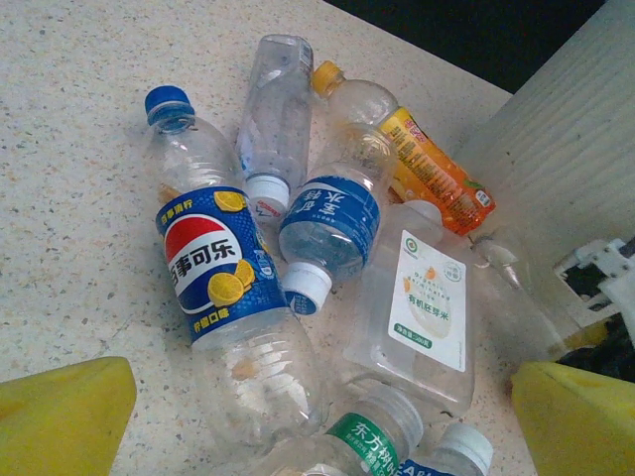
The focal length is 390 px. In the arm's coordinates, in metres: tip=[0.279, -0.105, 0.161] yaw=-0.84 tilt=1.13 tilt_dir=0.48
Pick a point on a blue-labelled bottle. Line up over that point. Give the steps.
Blue-labelled bottle: pixel (254, 361)
Spot straight below the gripper: (190, 440)
Offset right in the picture ≈ 0.015 m
Offset up in the picture ≈ 0.032 m
Picture right, in the arm's axes = (cos(yaw), sin(yaw)) = (cos(-0.84), sin(-0.84)) = (0.667, -0.745)
Picture up, in the arm's axes = (-sin(yaw), cos(yaw)) = (0.745, 0.667)
Move = offset right × picture right + offset up × picture up = 0.015 × (0.667, -0.745) + 0.032 × (0.745, 0.667) = (0.034, 0.010) m
New position = tip + move = (0.279, -0.105) + (0.034, 0.010) = (0.313, -0.095) m
Length of the move = √(0.034² + 0.010²) = 0.035 m
Lined up before the move (within 0.02 m)? 0.035 ≥ 0.02, so no
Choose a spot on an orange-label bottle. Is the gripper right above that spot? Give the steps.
Orange-label bottle: pixel (427, 174)
Spot straight below the gripper: (190, 440)
Offset right in the picture ≈ 0.153 m
Offset up in the picture ≈ 0.216 m
Picture right, in the arm's axes = (cos(yaw), sin(yaw)) = (cos(-0.84), sin(-0.84)) = (0.667, -0.745)
Picture up, in the arm's axes = (-sin(yaw), cos(yaw)) = (0.745, 0.667)
Move = offset right × picture right + offset up × picture up = 0.153 × (0.667, -0.745) + 0.216 × (0.745, 0.667) = (0.263, 0.030) m
New position = tip + move = (0.279, -0.105) + (0.263, 0.030) = (0.542, -0.075) m
Length of the move = √(0.263² + 0.030²) = 0.265 m
Lined up (within 0.02 m)? 0.265 ≥ 0.02, so no
